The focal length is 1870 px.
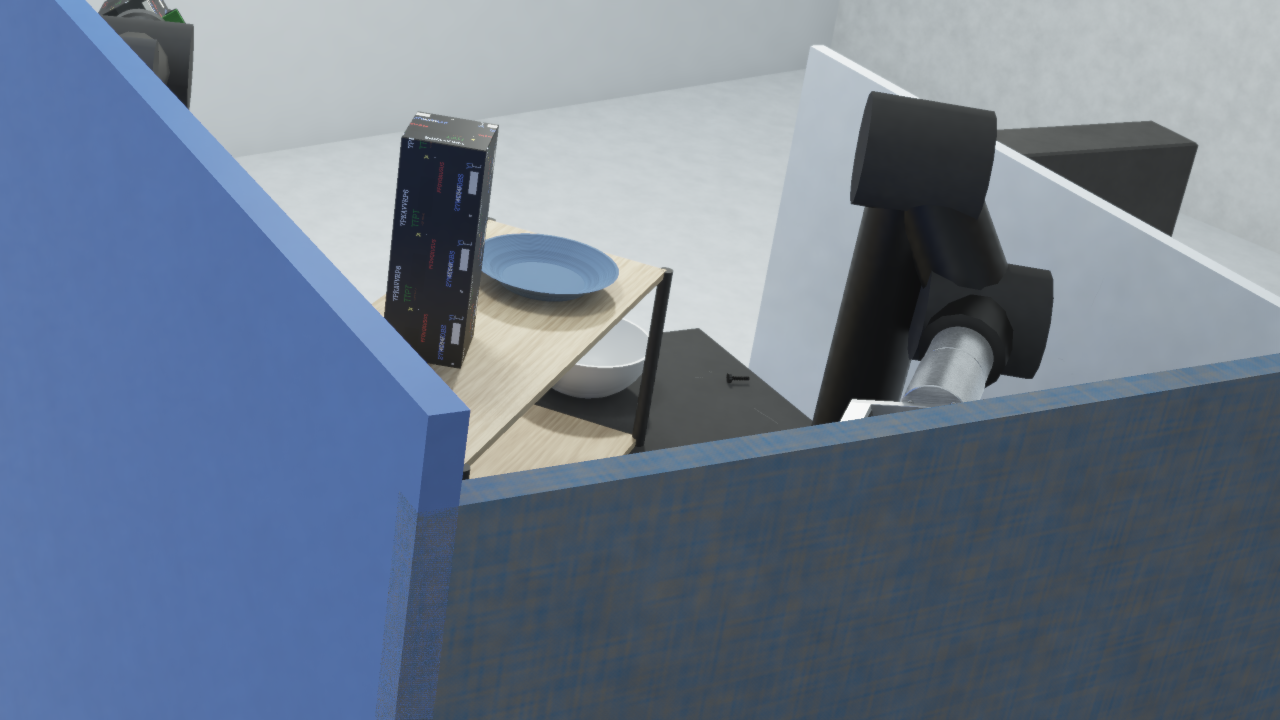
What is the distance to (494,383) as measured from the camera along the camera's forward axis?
5.538 feet

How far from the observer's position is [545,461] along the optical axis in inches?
78.33

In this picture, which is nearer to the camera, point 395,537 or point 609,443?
point 395,537

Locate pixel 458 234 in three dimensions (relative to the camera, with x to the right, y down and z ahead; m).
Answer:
(-0.160, -0.111, 1.647)

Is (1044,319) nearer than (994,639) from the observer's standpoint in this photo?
No

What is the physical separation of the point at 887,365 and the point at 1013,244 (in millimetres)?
408

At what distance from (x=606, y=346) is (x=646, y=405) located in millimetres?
196

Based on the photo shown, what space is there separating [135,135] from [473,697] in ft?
1.423

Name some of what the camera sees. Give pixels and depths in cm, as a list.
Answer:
- box (440, 234): 164.8 cm

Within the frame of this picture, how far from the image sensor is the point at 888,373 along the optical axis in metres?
1.675

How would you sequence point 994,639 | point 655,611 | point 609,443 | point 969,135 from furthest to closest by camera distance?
point 609,443 > point 969,135 > point 994,639 > point 655,611

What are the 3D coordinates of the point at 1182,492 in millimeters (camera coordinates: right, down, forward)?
(321, 78, 1107)

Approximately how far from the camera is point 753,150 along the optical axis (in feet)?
17.339

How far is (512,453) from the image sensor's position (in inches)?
78.53

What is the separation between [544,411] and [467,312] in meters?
0.428

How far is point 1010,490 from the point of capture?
102.3 centimetres

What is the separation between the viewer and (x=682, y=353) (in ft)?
7.549

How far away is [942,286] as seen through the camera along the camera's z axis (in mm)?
1564
